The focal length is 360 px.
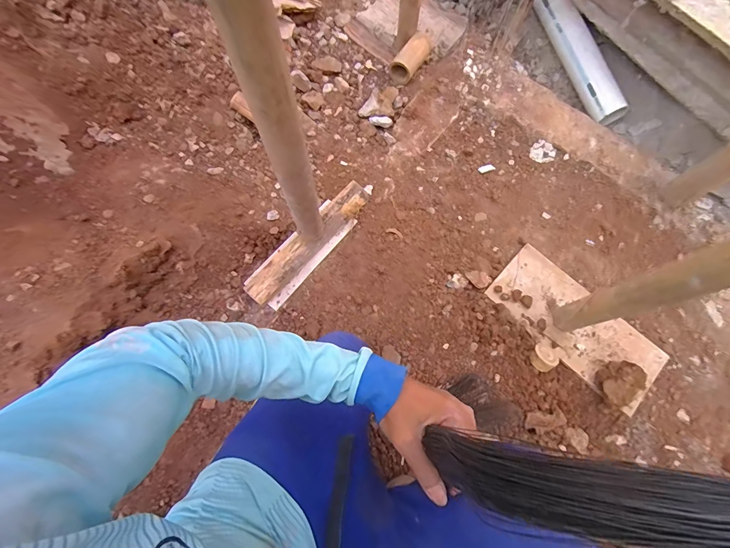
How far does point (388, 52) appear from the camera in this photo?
1065 mm

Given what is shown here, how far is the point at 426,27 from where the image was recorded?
3.488 feet

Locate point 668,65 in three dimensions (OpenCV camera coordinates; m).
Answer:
(0.771, -0.530, 0.917)

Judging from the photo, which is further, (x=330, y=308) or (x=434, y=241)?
(x=434, y=241)

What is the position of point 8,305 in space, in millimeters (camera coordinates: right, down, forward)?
(-625, 56, 633)

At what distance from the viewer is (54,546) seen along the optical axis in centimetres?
17.1

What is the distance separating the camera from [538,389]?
0.782 metres

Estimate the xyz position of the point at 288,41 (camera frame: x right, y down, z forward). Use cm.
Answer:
(-21.6, -65.9, 102.4)

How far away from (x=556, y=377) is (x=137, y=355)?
0.808m

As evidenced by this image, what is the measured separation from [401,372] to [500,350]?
482 millimetres

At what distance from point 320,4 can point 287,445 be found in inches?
45.68

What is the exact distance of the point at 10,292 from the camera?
2.089ft

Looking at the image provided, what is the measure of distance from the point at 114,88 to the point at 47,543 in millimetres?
1013

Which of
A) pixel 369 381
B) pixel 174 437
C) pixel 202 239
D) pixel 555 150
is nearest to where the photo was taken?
pixel 369 381

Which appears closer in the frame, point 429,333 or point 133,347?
point 133,347

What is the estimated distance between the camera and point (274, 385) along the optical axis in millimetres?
376

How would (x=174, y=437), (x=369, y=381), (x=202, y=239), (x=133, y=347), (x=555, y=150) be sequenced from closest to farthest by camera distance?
(x=133, y=347) < (x=369, y=381) < (x=174, y=437) < (x=202, y=239) < (x=555, y=150)

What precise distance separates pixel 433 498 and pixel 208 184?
31.95 inches

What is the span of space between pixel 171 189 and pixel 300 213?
0.364 meters

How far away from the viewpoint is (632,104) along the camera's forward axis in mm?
985

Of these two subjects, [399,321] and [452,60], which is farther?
[452,60]

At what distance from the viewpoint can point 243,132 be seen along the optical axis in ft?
3.049

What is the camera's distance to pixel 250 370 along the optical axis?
36.8 cm
